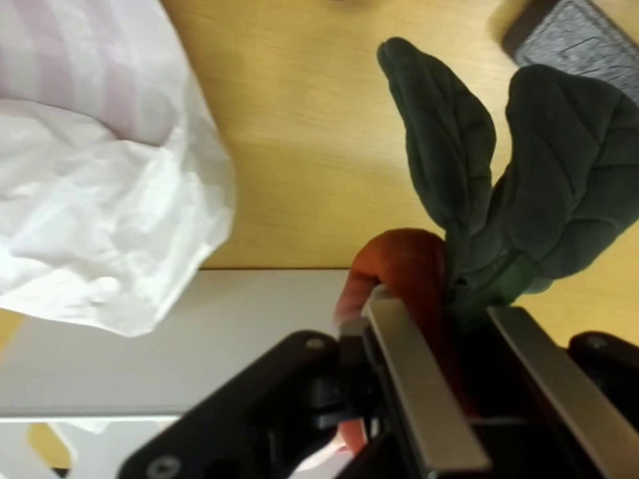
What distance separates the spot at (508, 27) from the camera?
31.4 cm, roughly.
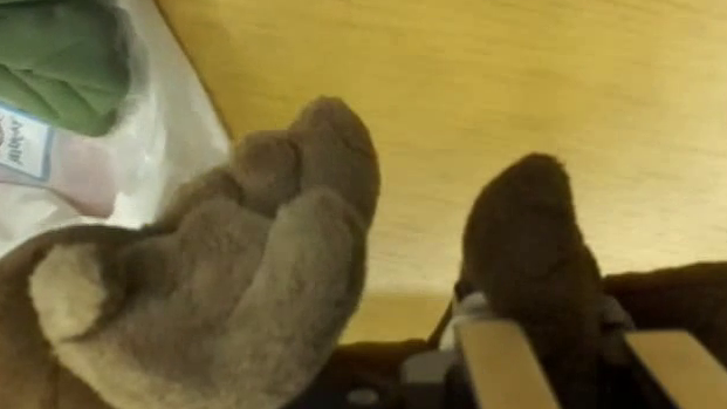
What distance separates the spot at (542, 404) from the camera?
10.9 cm, roughly.
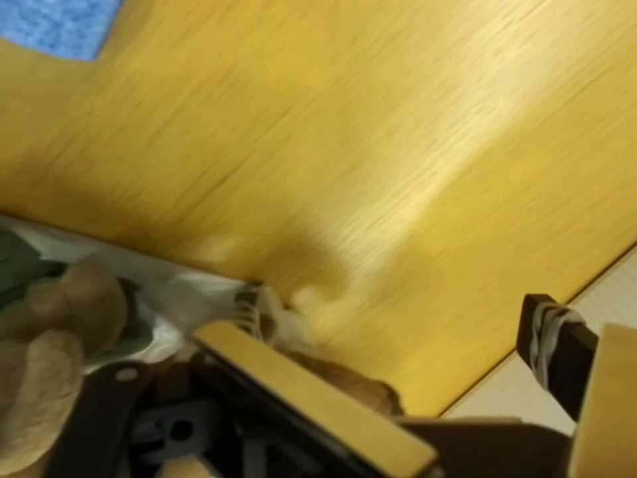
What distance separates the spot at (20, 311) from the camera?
19.4 cm, roughly.
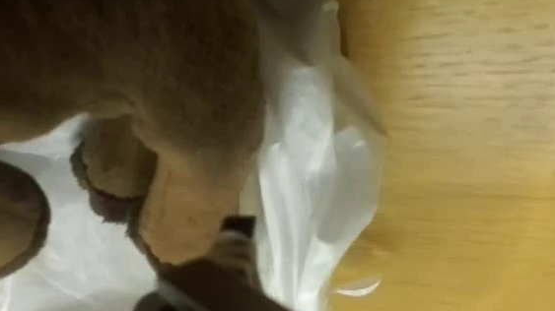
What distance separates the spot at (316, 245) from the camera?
19.9 cm, roughly.
